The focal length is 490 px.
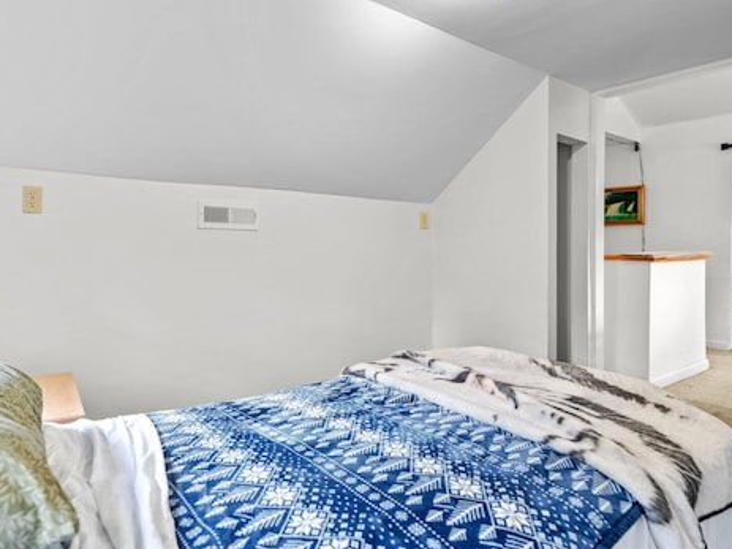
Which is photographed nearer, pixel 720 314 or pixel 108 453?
pixel 108 453

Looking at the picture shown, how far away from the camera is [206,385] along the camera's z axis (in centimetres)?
271

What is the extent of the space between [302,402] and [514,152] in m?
2.51

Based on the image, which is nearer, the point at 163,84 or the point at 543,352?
the point at 163,84

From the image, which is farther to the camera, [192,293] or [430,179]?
[430,179]

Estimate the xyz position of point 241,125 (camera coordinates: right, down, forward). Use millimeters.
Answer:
(-659, -781, 2477)

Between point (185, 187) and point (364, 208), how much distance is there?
1.31m

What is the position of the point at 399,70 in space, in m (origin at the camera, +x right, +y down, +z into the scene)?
(0.18, -1.13, 2.70)

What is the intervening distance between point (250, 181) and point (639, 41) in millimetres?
2276

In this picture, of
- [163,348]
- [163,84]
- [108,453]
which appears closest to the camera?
[108,453]

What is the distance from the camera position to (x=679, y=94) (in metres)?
5.31

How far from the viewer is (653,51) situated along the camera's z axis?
115 inches

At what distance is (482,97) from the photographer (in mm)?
3184

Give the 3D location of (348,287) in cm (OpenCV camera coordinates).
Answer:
(-13, 8, 339)

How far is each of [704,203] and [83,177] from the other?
629cm

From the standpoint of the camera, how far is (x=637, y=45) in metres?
2.83

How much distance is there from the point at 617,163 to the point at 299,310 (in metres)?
5.12

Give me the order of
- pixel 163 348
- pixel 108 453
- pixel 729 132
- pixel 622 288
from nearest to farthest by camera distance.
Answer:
pixel 108 453
pixel 163 348
pixel 622 288
pixel 729 132

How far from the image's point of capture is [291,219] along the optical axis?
3042 millimetres

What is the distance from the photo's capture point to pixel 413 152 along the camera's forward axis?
3329 mm

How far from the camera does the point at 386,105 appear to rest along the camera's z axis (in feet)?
9.41

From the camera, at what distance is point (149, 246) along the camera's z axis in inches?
95.9

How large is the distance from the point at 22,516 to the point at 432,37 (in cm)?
264
